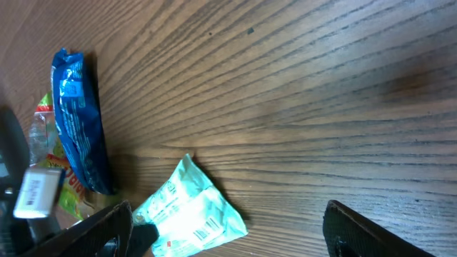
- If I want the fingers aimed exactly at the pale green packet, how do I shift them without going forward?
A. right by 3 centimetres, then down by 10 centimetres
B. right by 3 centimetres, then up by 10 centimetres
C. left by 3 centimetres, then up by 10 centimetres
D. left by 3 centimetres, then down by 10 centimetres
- D. left by 3 centimetres, then down by 10 centimetres
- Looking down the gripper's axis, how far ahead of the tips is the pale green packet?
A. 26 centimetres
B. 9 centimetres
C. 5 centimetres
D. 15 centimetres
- B. 9 centimetres
